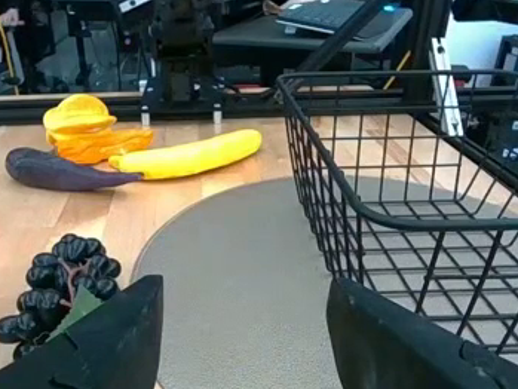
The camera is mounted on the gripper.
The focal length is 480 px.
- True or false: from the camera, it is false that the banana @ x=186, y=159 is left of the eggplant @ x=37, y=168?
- true
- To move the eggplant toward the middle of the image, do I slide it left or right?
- right
